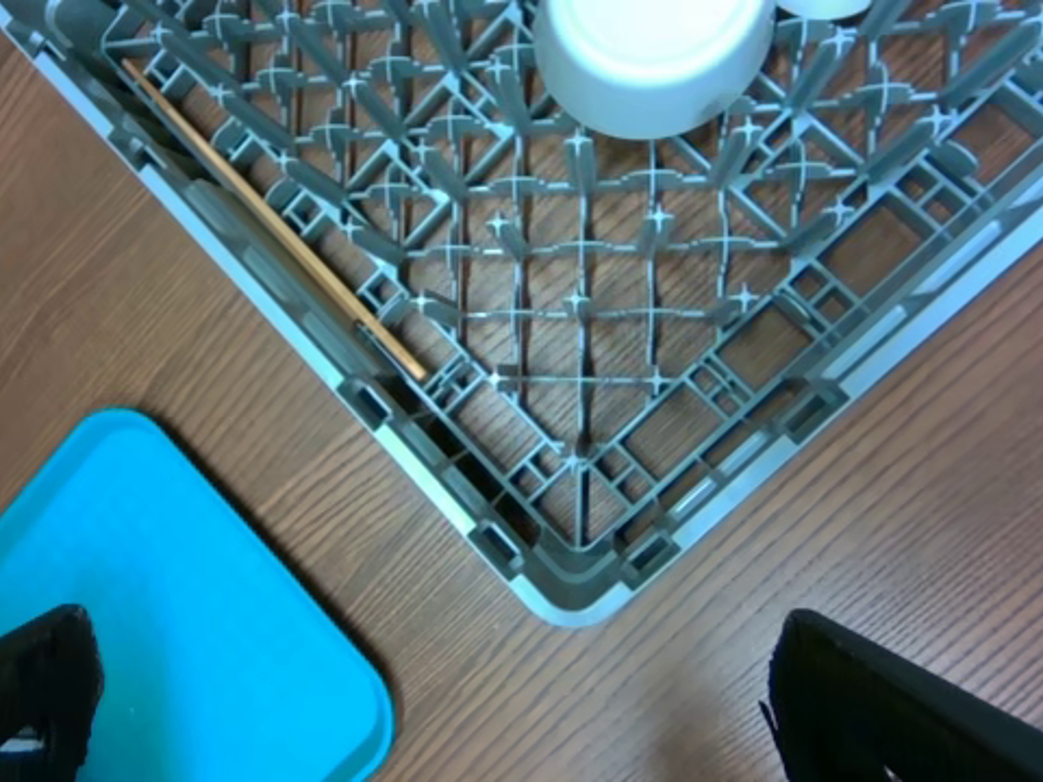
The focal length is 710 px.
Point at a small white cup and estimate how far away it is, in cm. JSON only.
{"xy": [650, 55], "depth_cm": 31.4}
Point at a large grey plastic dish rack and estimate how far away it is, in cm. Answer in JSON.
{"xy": [548, 574], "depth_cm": 34.5}
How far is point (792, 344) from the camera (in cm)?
38.1
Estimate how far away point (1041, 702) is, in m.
0.363
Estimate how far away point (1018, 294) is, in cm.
36.0
